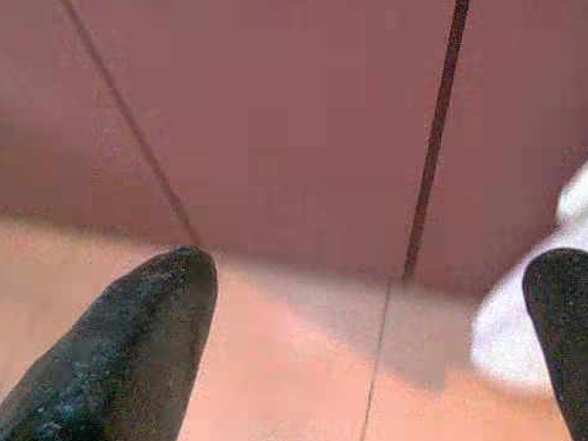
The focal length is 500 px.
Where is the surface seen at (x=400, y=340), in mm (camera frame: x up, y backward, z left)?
(-198, -791, -176)

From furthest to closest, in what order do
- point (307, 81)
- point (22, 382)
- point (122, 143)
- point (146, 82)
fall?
point (122, 143) → point (146, 82) → point (307, 81) → point (22, 382)

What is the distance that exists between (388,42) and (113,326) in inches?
15.51

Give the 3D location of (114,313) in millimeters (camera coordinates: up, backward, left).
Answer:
(-13, -71, 25)

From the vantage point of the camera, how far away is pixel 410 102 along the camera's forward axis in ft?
1.500

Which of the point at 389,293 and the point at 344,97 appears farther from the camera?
the point at 389,293

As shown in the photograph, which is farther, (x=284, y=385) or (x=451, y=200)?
(x=284, y=385)

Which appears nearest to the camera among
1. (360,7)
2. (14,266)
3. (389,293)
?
(360,7)

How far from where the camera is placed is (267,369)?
2.617 feet

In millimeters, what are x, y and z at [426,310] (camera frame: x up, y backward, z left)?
(-153, -811, -224)

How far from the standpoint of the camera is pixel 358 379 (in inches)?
30.21

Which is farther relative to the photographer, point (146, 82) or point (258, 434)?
point (258, 434)

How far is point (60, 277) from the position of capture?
0.916 meters

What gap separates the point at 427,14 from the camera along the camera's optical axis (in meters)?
0.379

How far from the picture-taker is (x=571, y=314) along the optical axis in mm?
81

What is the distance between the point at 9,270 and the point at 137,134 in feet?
1.664

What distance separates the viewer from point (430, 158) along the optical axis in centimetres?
51.3

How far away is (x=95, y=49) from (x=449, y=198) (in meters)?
0.409

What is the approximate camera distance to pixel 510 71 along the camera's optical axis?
1.319ft

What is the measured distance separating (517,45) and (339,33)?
144 mm

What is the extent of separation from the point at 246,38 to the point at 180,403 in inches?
16.21

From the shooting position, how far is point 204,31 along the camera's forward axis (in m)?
0.452
